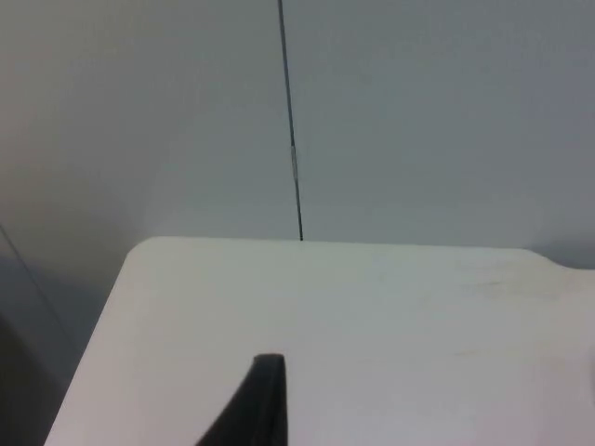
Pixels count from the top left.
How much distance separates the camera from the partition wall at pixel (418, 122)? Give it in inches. It's 22.4 inches away.
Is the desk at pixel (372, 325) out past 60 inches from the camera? No
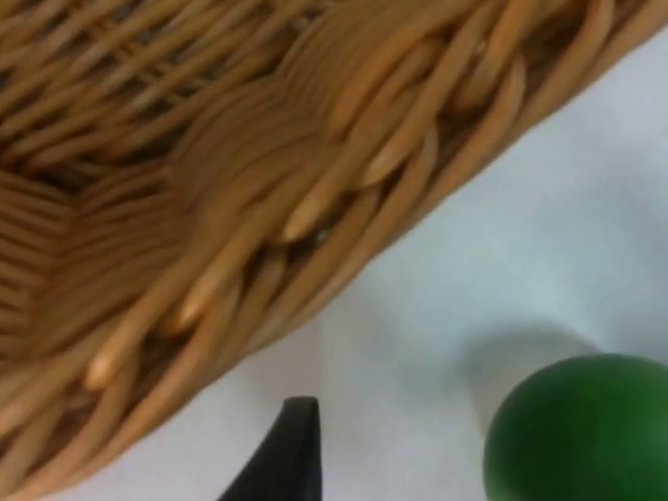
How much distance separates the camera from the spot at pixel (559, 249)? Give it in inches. It's 5.5 inches away.
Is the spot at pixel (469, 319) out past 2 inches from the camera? Yes
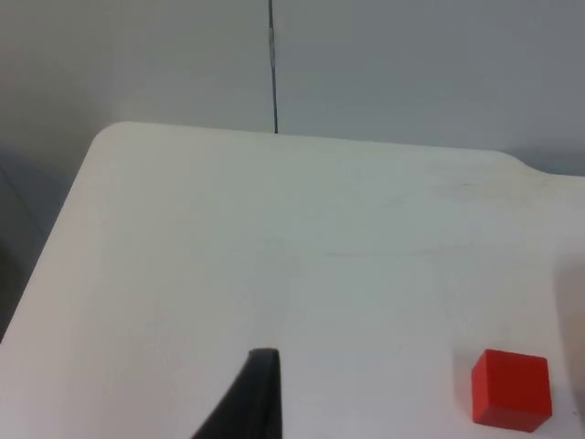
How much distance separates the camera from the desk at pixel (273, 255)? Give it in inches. It's 22.7 inches away.
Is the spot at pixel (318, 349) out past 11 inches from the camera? Yes
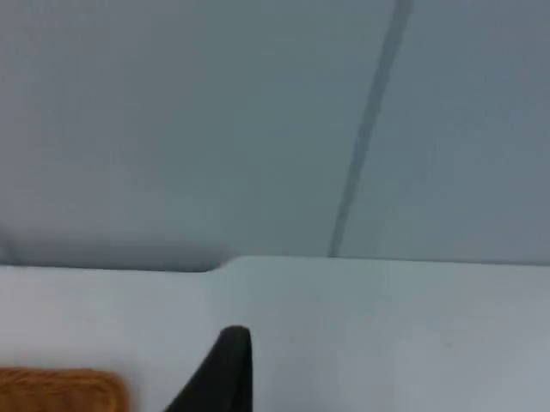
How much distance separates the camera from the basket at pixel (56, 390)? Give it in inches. It's 19.2 inches away.
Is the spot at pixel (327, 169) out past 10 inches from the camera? Yes
